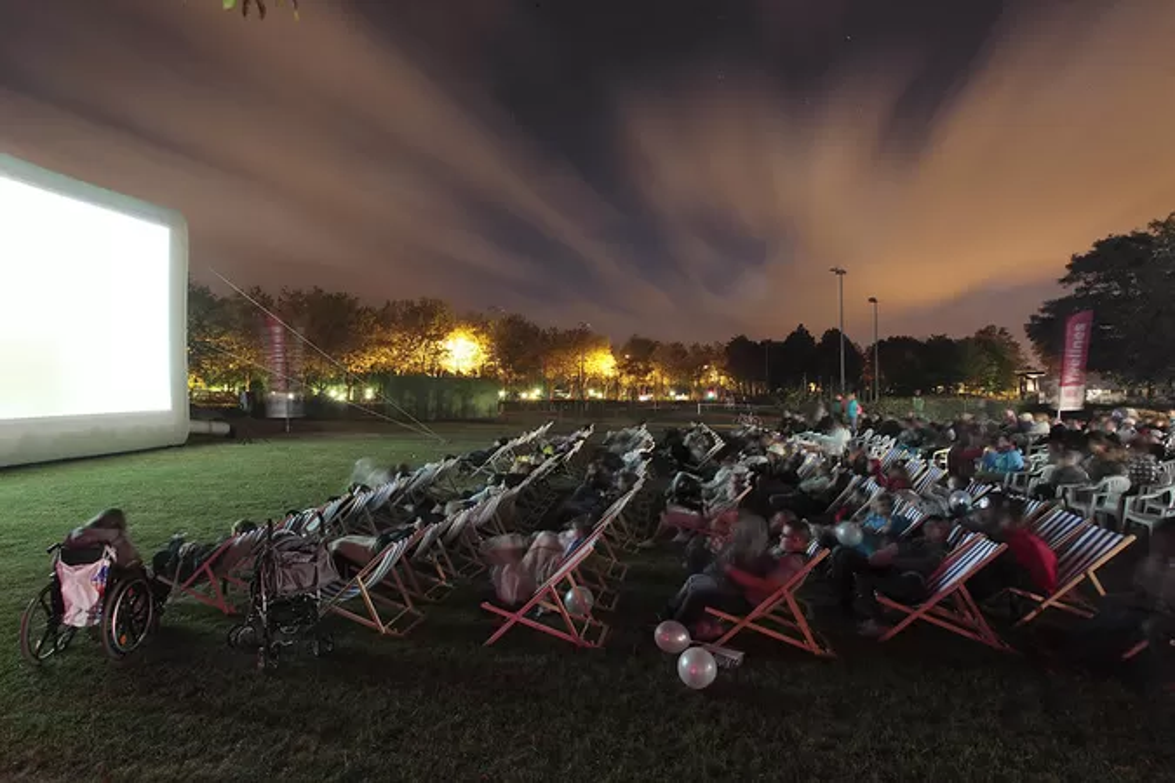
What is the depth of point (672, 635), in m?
4.17
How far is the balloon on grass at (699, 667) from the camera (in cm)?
375.4
